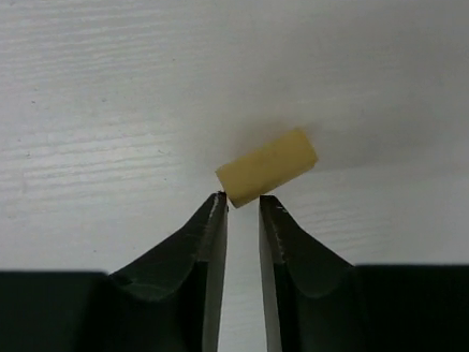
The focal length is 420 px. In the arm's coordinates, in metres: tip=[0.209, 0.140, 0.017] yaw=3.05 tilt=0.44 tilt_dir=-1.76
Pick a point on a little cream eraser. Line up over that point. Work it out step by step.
Little cream eraser: at (268, 166)
Where the gripper would land: (242, 204)
Error right in the picture ≈ 0.010 m
Error up in the picture ≈ 0.015 m
Picture right, in the arm's axes = (cos(yaw), sin(yaw)) = (cos(3.05), sin(3.05)) = (-0.996, 0.091)
Picture up, in the arm's axes = (-sin(yaw), cos(yaw)) = (-0.091, -0.996)
Move = error right × picture right + error up × picture up = 0.010 × (-0.996, 0.091) + 0.015 × (-0.091, -0.996) = (-0.011, -0.014) m
New position = tip + move = (0.209, 0.140) + (-0.011, -0.014) = (0.198, 0.126) m
Length of the move = √((-0.011)² + (-0.014)²) = 0.018 m
Lined up before moving (within 0.02 m)? 0.018 < 0.02, so yes
